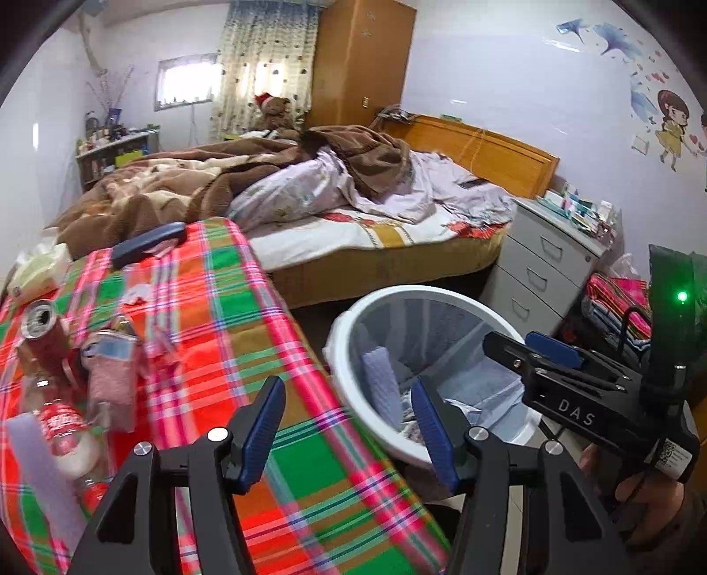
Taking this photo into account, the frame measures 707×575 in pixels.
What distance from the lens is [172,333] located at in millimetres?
239

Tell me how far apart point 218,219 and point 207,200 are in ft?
0.502

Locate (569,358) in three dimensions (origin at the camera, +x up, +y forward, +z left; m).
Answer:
(-0.037, 0.161, -0.173)

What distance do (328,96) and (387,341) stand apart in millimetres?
2210

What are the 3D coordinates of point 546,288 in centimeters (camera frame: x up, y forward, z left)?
(8.3, 81.5, -72.5)

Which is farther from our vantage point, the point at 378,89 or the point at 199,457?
the point at 378,89

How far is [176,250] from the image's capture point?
358 mm

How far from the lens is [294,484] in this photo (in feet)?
0.518

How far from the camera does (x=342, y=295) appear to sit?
735 mm

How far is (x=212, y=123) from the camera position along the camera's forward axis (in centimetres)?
177.3

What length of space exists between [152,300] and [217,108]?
2453 millimetres

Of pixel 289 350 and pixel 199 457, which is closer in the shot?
pixel 199 457

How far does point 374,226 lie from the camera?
0.771 m

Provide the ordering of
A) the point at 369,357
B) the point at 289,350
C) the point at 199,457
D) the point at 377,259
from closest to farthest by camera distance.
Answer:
1. the point at 199,457
2. the point at 289,350
3. the point at 369,357
4. the point at 377,259

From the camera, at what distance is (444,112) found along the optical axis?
140.8 centimetres

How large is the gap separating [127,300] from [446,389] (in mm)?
464

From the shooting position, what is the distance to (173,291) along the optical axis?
288 mm

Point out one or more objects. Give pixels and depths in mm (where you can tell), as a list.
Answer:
- opened can [44,332]
- plaid table [248,310]: 282 mm
